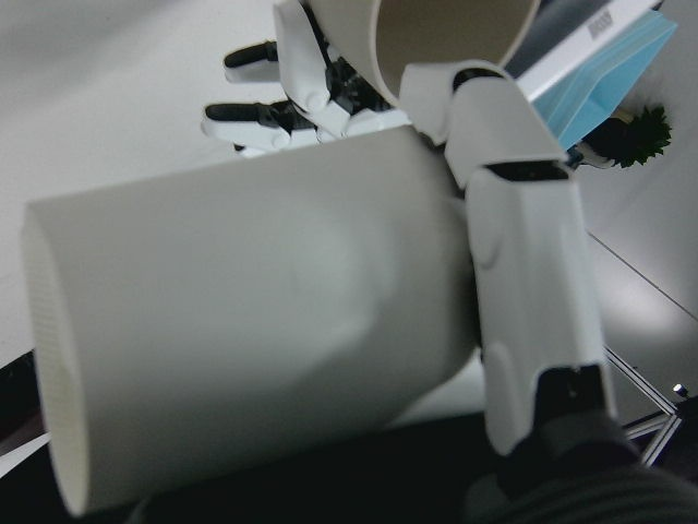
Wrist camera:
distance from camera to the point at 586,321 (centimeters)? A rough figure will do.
9 centimeters

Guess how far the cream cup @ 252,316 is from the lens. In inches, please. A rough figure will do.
4 inches

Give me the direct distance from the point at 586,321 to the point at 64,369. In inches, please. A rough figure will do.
4 inches

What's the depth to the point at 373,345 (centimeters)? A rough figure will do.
11 centimeters

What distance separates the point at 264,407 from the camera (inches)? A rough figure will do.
4 inches

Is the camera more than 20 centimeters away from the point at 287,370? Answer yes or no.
No

